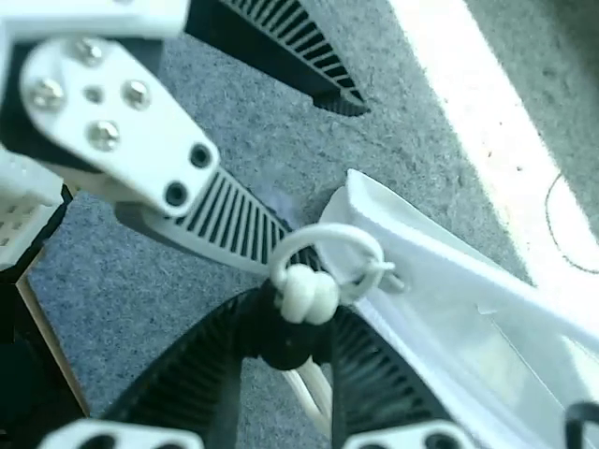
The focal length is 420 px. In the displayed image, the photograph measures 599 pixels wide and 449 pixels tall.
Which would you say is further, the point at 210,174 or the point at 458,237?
the point at 458,237

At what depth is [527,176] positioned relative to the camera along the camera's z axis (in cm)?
33.6

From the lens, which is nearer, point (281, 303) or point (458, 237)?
point (281, 303)

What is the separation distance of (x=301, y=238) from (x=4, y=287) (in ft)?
0.737

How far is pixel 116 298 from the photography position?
259 mm

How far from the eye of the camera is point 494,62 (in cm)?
34.4

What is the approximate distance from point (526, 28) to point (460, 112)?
105mm

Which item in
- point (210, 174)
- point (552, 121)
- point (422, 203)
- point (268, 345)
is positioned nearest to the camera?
point (210, 174)

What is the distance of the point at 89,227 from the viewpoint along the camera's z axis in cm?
26.2

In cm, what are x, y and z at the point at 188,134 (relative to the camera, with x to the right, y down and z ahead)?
(-2.5, -1.8, 8.6)

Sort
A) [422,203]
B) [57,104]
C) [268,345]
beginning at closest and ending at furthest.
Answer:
[57,104] → [268,345] → [422,203]

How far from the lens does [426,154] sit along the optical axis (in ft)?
1.046

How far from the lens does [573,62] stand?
36.2 centimetres

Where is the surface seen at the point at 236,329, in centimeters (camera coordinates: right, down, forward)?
(-2.0, 2.8, 11.2)

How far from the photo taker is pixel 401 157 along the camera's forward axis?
12.36 inches

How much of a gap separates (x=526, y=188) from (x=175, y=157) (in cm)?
31.9

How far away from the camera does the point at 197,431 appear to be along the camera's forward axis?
7.8 centimetres

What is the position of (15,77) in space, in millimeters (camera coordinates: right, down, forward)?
(-47, -23, 67)

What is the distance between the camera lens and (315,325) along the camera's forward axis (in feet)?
0.359

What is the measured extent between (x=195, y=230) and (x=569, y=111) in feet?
1.203

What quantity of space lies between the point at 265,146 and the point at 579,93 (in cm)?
27.5

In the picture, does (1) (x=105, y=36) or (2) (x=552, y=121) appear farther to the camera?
(2) (x=552, y=121)

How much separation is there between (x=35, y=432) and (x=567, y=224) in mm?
390
